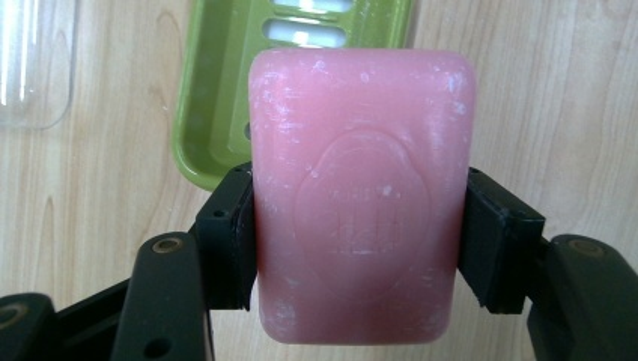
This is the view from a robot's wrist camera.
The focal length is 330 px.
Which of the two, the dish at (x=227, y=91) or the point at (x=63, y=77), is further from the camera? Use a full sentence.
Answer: Between the point at (x=63, y=77) and the dish at (x=227, y=91), the one that lies farther from the camera is the point at (x=63, y=77).
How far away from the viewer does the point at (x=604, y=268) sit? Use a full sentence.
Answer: Along the camera's viewing axis, the point at (x=604, y=268) is 2.4 inches out.
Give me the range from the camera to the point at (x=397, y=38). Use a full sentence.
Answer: The camera is separated from the point at (x=397, y=38) by 5.2 inches.
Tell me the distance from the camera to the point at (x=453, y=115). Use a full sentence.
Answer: The distance from the camera to the point at (x=453, y=115) is 2.9 inches.
